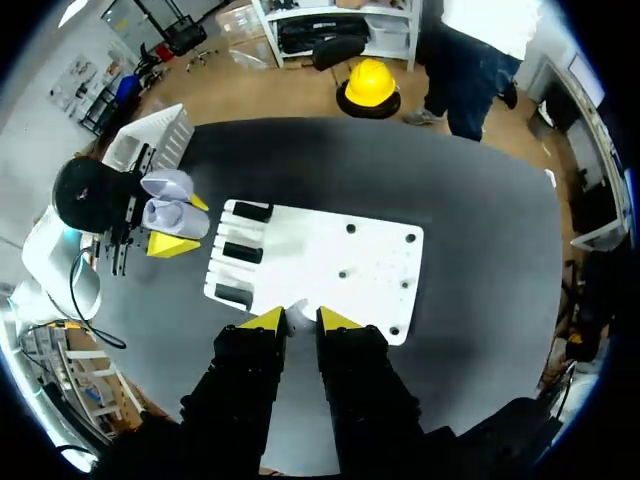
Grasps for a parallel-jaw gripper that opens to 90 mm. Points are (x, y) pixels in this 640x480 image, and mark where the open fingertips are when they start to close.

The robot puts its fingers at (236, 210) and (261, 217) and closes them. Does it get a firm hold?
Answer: No

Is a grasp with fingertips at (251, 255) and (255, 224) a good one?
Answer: No

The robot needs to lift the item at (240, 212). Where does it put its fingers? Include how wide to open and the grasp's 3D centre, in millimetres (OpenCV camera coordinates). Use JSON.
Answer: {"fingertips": [[253, 229], [258, 200]], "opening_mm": 44, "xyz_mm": [-75, -27, 300]}

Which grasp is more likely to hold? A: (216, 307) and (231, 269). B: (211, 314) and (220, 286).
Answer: A

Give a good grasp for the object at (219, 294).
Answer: [[235, 309], [243, 280]]

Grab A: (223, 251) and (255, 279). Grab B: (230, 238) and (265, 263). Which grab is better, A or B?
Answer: B

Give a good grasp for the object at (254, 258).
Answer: [[243, 268], [248, 239]]

